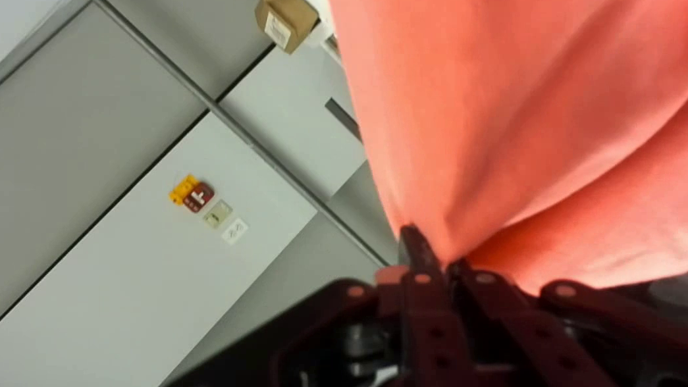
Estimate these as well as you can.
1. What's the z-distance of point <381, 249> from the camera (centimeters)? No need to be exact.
243
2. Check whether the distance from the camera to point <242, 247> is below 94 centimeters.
no
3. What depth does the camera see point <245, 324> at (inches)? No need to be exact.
90
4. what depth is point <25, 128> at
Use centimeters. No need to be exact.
211
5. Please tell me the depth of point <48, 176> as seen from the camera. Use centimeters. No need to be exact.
212
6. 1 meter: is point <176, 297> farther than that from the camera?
yes
